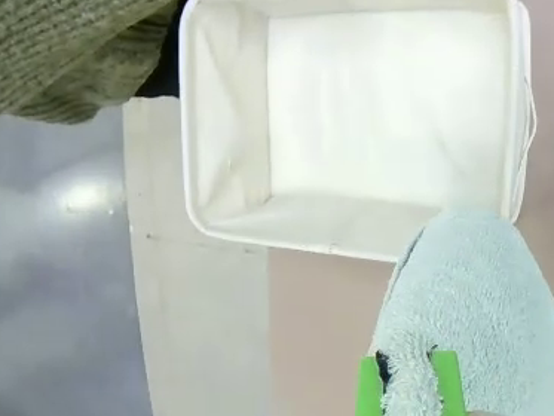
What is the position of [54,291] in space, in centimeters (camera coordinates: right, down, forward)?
(-102.2, 36.4, 230.0)

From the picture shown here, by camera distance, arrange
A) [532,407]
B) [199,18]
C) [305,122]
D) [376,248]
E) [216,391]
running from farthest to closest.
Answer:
[216,391] → [305,122] → [199,18] → [376,248] → [532,407]

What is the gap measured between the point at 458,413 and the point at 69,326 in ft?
8.041

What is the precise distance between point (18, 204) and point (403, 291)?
2452 millimetres

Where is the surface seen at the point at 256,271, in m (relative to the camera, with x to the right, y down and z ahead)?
(-0.068, 0.199, 1.704)

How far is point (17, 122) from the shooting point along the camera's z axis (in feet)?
7.175

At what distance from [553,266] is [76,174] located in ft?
6.266

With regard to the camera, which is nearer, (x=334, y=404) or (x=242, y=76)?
(x=242, y=76)

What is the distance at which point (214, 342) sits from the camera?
6.103 feet

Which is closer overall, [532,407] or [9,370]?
[532,407]

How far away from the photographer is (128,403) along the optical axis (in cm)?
223.1

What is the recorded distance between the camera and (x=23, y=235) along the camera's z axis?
233.0cm

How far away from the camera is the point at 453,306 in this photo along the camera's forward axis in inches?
6.63

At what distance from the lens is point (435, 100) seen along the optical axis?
0.496 metres

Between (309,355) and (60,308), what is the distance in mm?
1984

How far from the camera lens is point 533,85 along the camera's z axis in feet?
1.482

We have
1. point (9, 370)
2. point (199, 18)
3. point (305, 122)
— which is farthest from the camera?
point (9, 370)

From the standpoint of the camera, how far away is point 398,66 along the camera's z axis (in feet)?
1.658

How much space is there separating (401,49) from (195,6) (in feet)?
0.658

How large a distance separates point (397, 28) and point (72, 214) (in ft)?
6.191

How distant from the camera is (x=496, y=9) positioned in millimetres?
426

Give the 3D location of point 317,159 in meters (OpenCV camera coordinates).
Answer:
(0.042, -0.051, 0.566)
